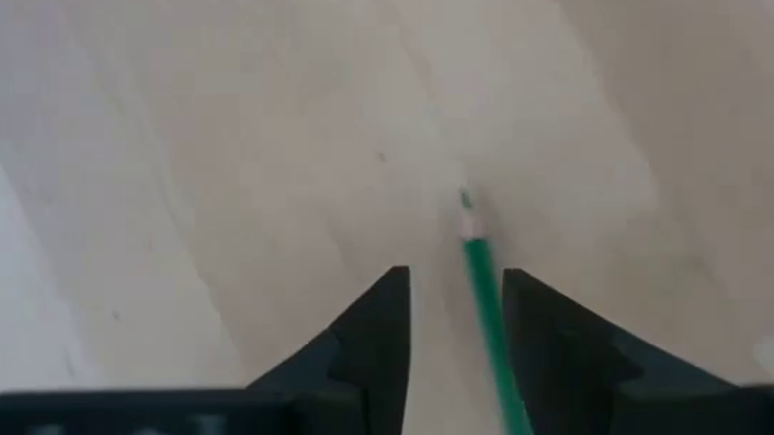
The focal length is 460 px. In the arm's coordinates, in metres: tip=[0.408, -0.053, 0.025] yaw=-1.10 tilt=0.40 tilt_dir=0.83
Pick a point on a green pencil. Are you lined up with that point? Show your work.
Green pencil: at (480, 263)
Spot straight below the gripper: (469, 274)
Error right in the image ≈ 0.004 m
Error up in the image ≈ 0.003 m
Image right, in the arm's axes = (cos(yaw), sin(yaw)) = (cos(-1.10), sin(-1.10)) = (0.454, -0.891)
Image up, in the arm's axes = (-sin(yaw), cos(yaw)) = (0.891, 0.454)
Move = error right × image right + error up × image up = 0.004 × (0.454, -0.891) + 0.003 × (0.891, 0.454) = (0.004, -0.002) m
Target = tip + move = (0.408, -0.053) + (0.004, -0.002) = (0.412, -0.055) m
Distance to move = √(0.004² + (-0.002)²) = 0.004 m
Lined up (within 0.02 m)? 0.004 < 0.02, so yes
